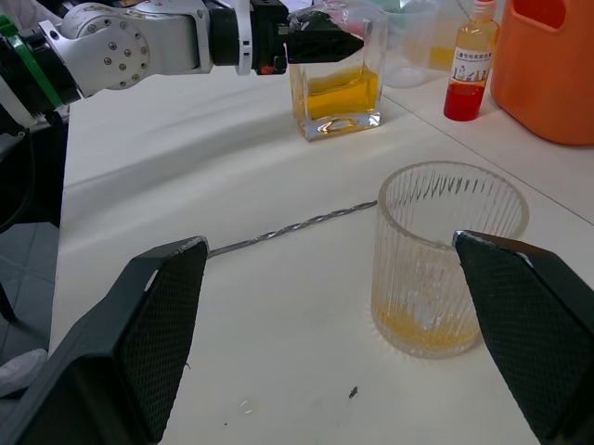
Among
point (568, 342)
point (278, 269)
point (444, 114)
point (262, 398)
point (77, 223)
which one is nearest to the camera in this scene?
point (568, 342)

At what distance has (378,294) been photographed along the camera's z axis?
21.2cm

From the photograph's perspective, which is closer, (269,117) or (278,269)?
(278,269)

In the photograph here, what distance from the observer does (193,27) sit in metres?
0.301

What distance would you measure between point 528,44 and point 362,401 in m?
0.353

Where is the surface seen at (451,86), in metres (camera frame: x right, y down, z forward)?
(0.165, -0.142, 0.395)

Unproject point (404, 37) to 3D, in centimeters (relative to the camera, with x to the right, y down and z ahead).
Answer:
(12.8, -22.1, 44.6)

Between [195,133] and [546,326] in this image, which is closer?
[546,326]

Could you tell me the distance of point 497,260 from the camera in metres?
0.082

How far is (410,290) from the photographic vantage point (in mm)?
180

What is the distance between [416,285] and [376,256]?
32 millimetres

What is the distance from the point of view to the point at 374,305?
225mm

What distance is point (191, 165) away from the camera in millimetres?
380

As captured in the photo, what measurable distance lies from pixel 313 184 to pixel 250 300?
0.134 m

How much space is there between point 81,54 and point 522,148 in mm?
398

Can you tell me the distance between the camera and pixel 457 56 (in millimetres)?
375

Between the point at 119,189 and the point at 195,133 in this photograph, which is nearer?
the point at 119,189

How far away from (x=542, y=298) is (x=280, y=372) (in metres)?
0.172

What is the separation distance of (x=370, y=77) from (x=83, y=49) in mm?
254

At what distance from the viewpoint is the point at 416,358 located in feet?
0.698

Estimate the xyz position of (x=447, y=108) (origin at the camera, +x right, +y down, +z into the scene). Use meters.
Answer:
(0.167, -0.122, 0.411)

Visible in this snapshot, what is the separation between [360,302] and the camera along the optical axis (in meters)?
0.243

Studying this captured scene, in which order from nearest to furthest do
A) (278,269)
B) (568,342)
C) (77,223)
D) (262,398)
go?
(568,342) → (262,398) → (278,269) → (77,223)
